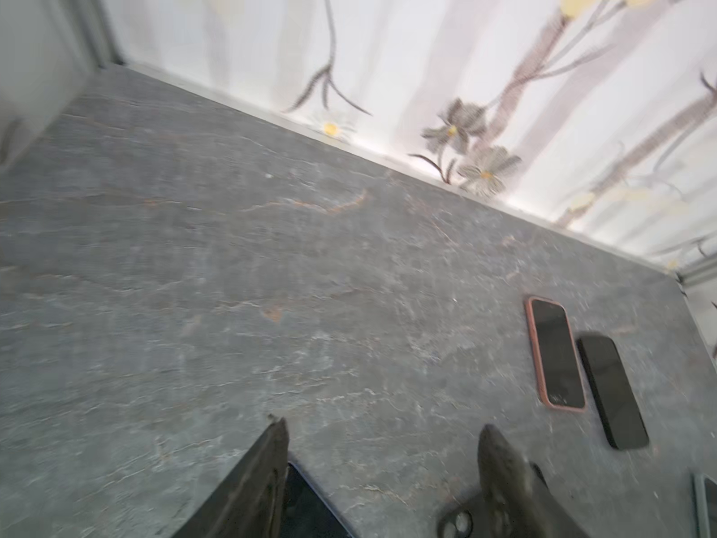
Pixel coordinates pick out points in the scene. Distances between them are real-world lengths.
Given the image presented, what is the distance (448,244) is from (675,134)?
394 millimetres

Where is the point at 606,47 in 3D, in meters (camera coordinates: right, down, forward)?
(0.321, -0.268, 0.358)

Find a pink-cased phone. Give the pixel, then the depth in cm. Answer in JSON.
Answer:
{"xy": [555, 354], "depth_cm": 41.8}

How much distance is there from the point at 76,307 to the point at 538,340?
0.54 meters

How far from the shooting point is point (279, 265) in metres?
0.37

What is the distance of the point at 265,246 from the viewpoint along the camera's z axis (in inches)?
14.68

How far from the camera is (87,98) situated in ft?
1.29

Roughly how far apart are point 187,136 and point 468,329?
444 mm

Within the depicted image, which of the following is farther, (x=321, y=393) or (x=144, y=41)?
(x=144, y=41)

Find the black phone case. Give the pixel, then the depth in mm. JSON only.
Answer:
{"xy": [467, 509], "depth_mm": 309}

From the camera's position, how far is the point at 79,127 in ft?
1.23

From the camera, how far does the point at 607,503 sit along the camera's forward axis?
0.35 meters

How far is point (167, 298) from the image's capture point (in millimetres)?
319

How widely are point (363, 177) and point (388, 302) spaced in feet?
0.64

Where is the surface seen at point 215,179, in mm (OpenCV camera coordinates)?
(-177, -106, 394)

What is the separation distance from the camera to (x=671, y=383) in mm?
478

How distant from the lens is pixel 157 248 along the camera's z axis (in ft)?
1.11

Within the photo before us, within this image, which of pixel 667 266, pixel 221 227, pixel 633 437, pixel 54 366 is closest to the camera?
pixel 54 366

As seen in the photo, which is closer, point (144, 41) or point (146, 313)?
point (146, 313)
